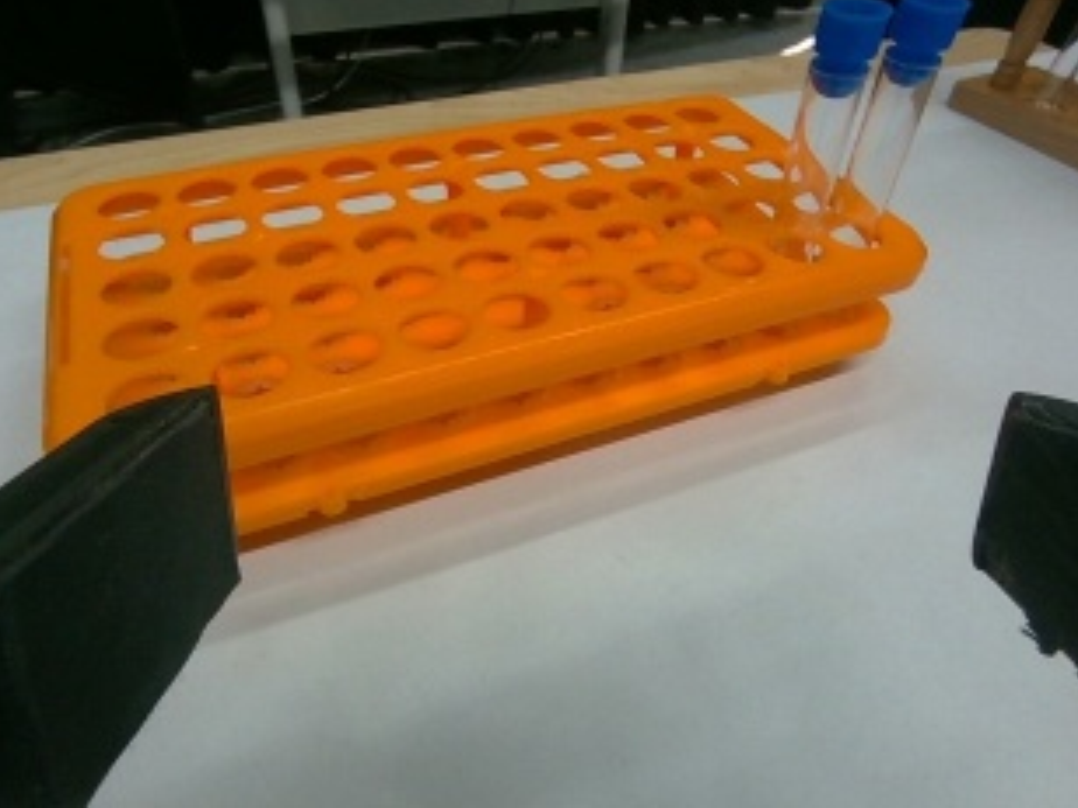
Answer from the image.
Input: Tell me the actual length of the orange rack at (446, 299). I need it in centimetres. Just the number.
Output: 24.0
